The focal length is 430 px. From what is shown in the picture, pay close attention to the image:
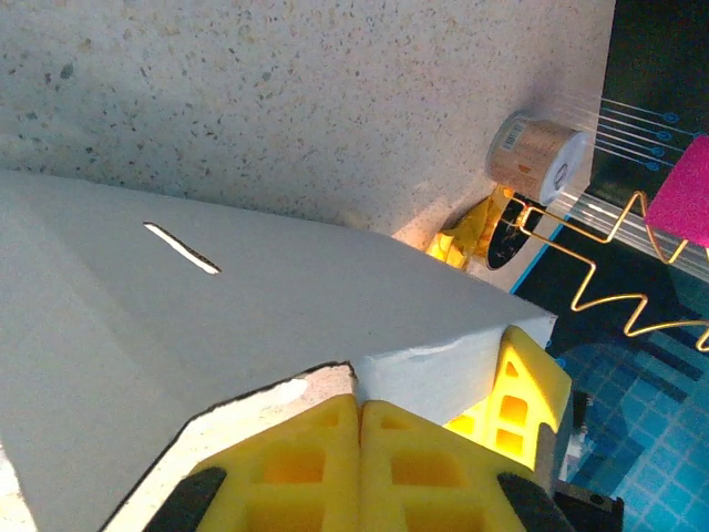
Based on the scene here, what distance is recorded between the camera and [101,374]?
8.2 centimetres

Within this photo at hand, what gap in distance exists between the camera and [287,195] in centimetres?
26.0

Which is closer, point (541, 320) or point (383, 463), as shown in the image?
point (383, 463)

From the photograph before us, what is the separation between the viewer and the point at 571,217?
2.724 ft

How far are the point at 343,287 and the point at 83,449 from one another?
90 millimetres

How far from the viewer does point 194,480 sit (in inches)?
2.36

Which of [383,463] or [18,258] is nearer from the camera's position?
[383,463]

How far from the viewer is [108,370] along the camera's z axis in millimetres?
82

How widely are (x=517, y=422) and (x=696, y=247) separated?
2.428ft

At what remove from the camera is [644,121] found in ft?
1.868

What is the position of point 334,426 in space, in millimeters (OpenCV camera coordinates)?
(-4, 30, 80)

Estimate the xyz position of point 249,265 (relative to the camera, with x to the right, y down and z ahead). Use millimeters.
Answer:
(-34, 0, 141)

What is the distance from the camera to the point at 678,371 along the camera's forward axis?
682 mm

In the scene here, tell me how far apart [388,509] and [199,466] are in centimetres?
2.9

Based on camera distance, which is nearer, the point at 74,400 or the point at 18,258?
the point at 74,400

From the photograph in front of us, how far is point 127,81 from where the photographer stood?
0.167m

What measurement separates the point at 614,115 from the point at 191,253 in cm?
64.8

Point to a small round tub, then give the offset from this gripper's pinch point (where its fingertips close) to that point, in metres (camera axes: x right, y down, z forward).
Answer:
(537,155), offset (0.166, -0.134, 0.297)
